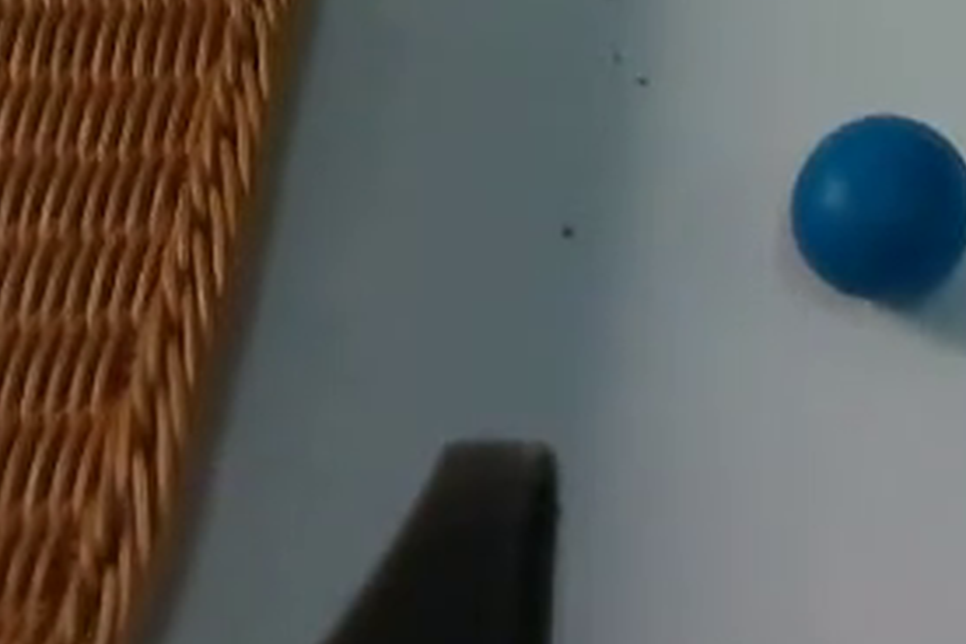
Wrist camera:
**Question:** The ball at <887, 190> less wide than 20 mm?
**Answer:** nope

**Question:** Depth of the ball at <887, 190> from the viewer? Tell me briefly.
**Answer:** That's 483 mm.

